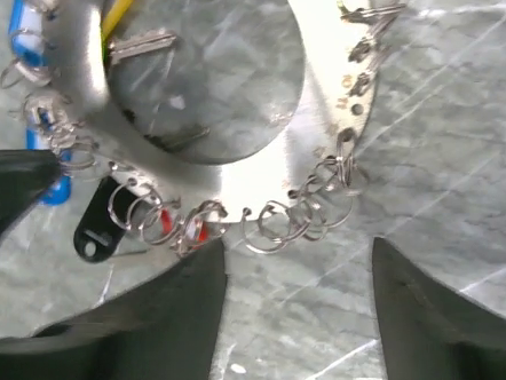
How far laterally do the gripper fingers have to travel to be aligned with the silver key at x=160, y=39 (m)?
0.058 m left, more or less.
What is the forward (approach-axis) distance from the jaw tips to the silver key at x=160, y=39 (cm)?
About 8.3 cm, forward only.
